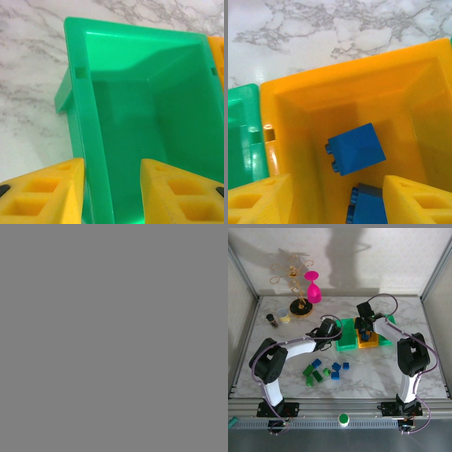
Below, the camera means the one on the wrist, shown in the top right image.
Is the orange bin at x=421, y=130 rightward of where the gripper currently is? yep
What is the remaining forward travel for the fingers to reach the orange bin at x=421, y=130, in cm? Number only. 7.0
